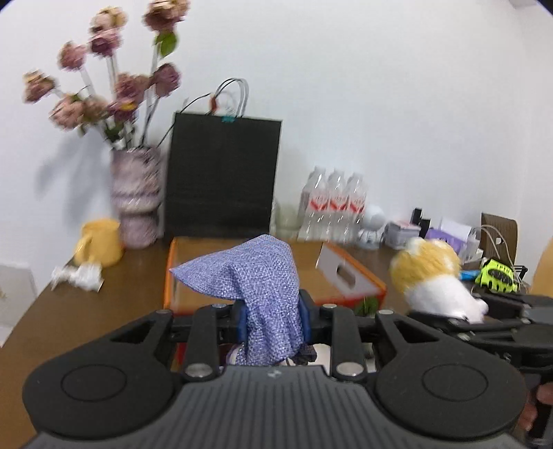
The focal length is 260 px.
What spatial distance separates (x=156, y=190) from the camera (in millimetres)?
564

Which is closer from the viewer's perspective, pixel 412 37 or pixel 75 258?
pixel 75 258

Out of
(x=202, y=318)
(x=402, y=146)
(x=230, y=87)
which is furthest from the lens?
(x=402, y=146)

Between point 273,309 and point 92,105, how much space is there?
0.582 meters

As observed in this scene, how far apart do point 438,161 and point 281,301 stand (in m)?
0.974

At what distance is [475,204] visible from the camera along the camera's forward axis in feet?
3.100

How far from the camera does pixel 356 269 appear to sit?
18.12 inches

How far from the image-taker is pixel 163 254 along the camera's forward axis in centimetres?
56.9

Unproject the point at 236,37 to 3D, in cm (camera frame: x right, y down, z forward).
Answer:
(-10.4, -52.5, 54.8)

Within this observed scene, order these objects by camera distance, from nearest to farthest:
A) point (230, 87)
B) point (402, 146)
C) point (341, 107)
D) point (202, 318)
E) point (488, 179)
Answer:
point (202, 318)
point (230, 87)
point (341, 107)
point (402, 146)
point (488, 179)

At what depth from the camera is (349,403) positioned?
4.7cm

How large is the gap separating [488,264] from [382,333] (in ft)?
2.411

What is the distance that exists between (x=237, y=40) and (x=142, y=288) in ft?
2.127

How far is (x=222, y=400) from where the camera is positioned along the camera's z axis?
0.048 m

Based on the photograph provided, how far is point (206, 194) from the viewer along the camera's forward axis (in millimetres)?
573

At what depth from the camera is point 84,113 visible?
382 millimetres

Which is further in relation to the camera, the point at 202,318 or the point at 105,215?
the point at 105,215

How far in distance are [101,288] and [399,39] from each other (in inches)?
43.48

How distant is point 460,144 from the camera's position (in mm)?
815

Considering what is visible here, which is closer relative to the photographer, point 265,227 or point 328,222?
point 265,227

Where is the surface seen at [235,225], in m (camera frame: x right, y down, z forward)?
(-0.094, -0.014, 0.608)

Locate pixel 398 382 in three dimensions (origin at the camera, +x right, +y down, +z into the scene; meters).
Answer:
(0.031, 0.037, 0.051)

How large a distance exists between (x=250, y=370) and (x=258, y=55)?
2.403 ft
